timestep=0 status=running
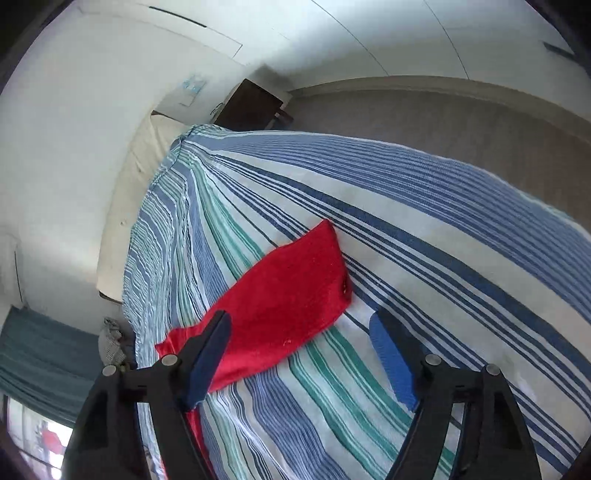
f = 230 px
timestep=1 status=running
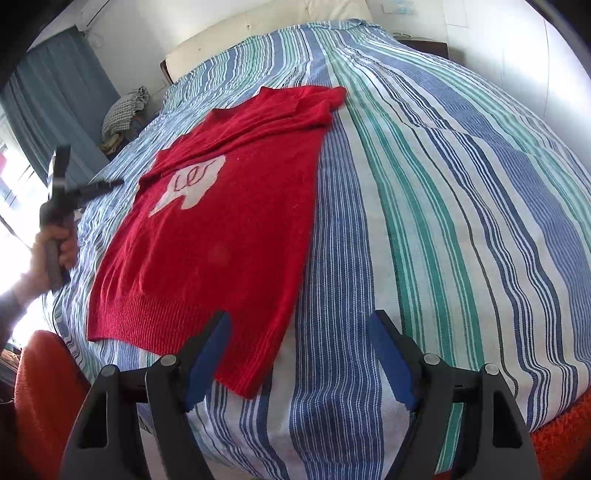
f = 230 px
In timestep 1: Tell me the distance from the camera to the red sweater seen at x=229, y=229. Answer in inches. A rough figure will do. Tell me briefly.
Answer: Maybe 7 in.
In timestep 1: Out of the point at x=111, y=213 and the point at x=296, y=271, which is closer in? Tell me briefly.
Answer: Closer: the point at x=296, y=271
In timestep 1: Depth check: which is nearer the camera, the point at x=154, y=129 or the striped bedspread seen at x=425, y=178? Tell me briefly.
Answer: The striped bedspread seen at x=425, y=178 is nearer.
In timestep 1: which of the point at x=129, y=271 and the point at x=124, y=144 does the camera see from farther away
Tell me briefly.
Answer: The farther one is the point at x=124, y=144.
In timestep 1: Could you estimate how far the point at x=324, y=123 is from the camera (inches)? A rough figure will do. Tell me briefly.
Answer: Looks like 10 in.
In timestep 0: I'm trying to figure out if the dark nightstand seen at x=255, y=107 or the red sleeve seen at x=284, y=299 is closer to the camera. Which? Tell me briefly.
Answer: The red sleeve is closer to the camera.
